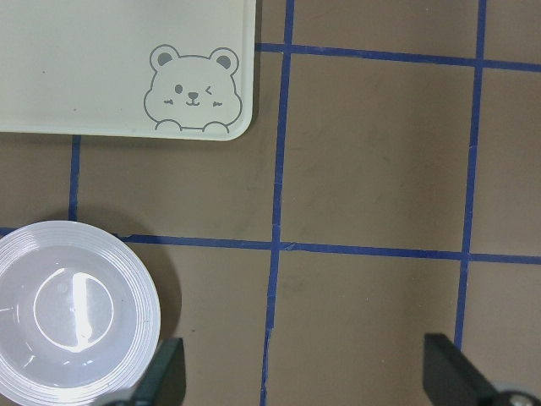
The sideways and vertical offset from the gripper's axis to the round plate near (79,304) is 245 millimeters left and 99 millimeters down.
